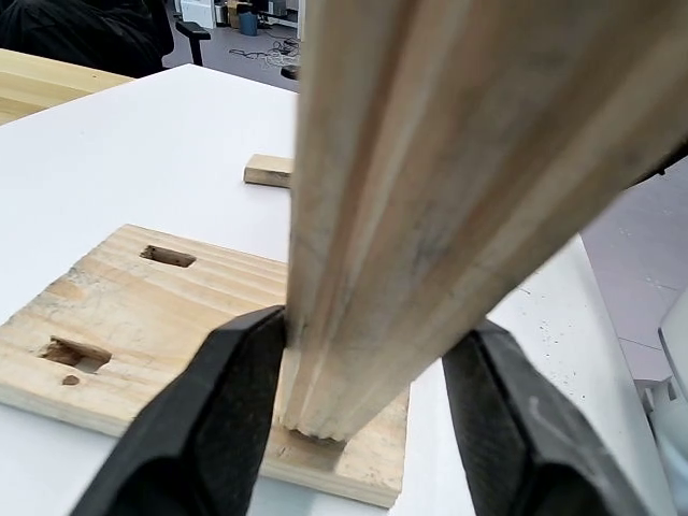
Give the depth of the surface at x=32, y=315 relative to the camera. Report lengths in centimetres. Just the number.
18.9
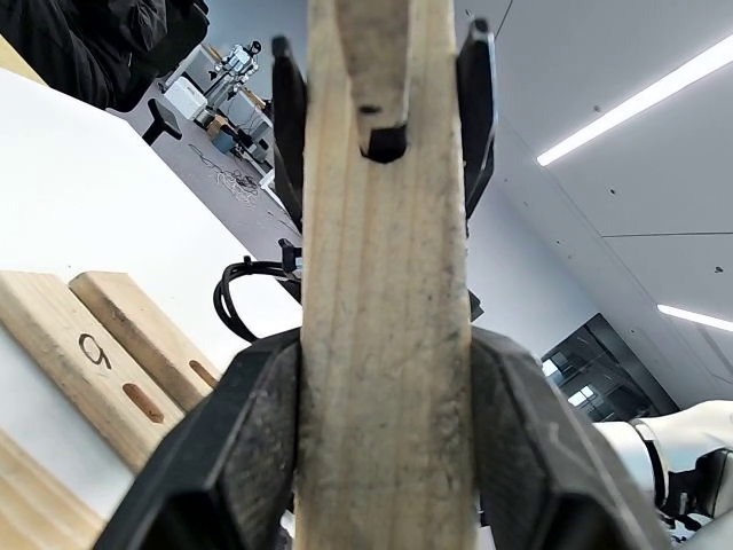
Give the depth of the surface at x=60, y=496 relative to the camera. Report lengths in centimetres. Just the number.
16.0
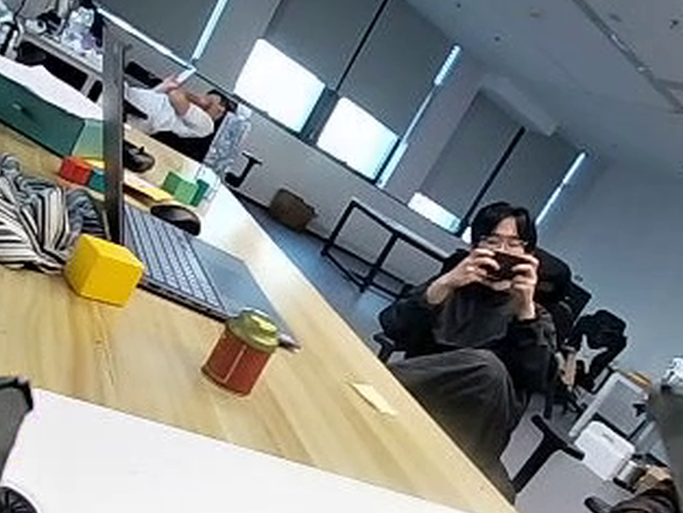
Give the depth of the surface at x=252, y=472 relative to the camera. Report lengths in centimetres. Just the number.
45.5
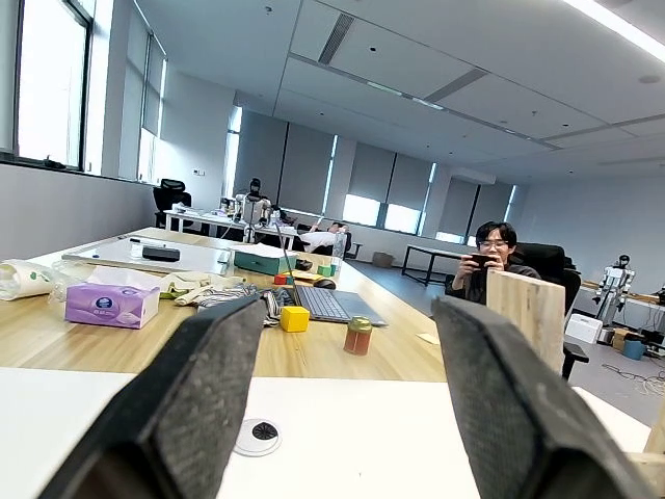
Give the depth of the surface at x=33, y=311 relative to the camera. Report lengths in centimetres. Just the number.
54.8
